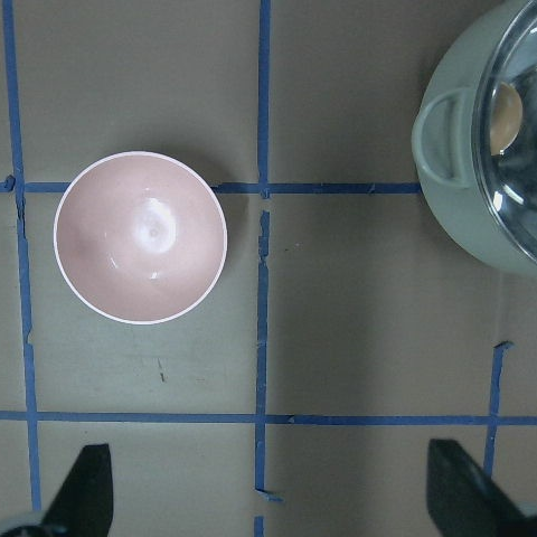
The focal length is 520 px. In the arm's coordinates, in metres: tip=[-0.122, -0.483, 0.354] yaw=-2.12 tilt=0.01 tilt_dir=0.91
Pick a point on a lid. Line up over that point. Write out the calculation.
Lid: pixel (527, 118)
Spot straight below the gripper: (245, 287)
Offset right in the image ≈ 0.242 m
Offset up in the image ≈ 0.152 m
Image right, in the arm's axes = (cos(yaw), sin(yaw)) = (cos(-2.12), sin(-2.12)) = (-0.522, -0.853)
Image up, in the arm's axes = (-sin(yaw), cos(yaw)) = (0.853, -0.522)
Move = offset right × image right + offset up × image up = 0.242 × (-0.522, -0.853) + 0.152 × (0.853, -0.522) = (0.003, -0.286) m
Target = tip + move = (-0.122, -0.483) + (0.003, -0.286) = (-0.119, -0.769) m
Length of the move = √(0.003² + (-0.286)²) = 0.286 m
Lined up before moving (within 0.02 m)? 0.286 ≥ 0.02, so no
